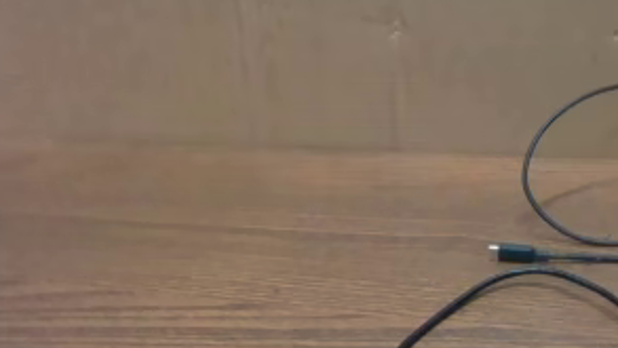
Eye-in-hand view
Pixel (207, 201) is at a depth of 23.8 in.
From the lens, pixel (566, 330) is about 15.0 in away.
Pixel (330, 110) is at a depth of 26.3 in.
